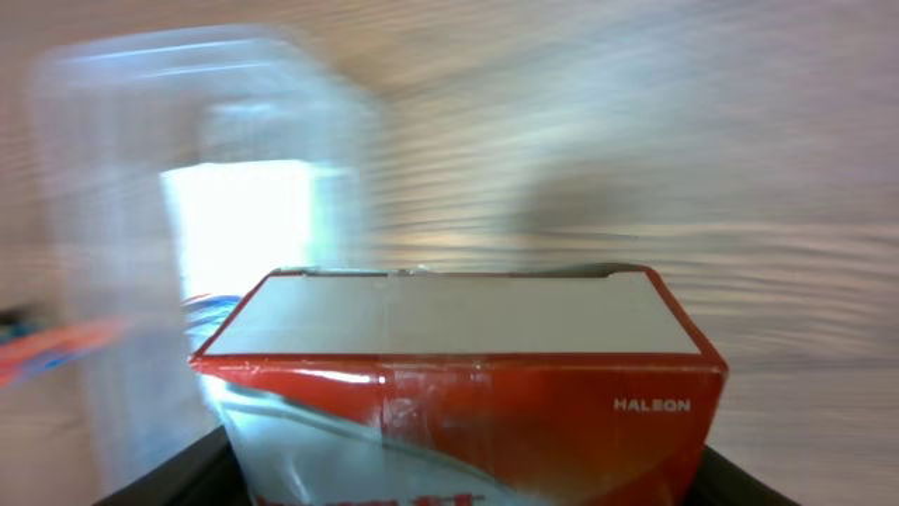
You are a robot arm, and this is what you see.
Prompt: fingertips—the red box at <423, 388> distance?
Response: About 4.2 centimeters from the red box at <423, 388>.

